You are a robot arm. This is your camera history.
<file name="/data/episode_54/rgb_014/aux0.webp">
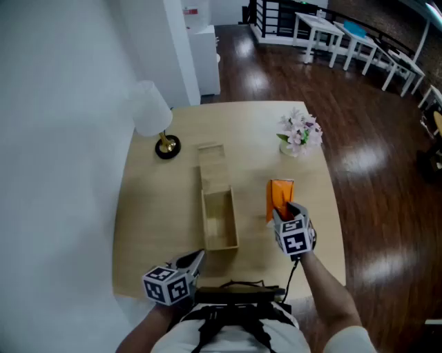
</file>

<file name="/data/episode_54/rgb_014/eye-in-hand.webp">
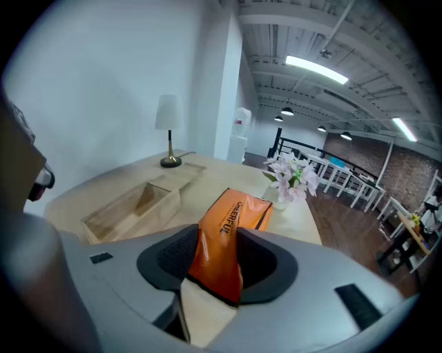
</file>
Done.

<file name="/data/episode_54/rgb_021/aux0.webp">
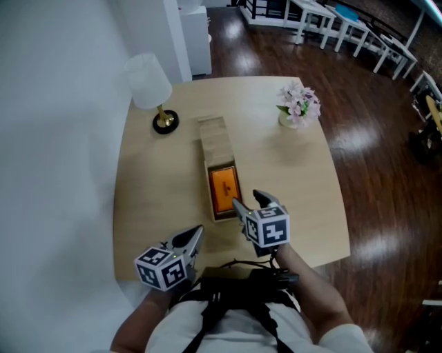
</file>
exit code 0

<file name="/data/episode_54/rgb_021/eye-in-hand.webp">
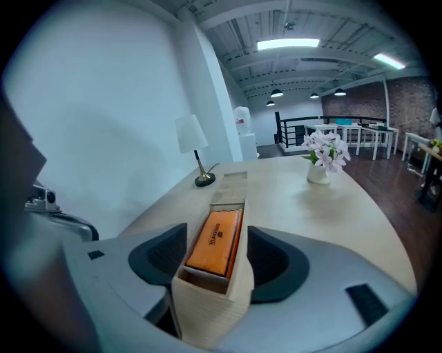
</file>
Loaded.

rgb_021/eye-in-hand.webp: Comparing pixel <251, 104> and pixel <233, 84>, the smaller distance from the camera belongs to pixel <233, 84>.
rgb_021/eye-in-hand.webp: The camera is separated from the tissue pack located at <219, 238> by 187 mm.
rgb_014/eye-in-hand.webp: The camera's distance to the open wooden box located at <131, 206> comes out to 240 mm.
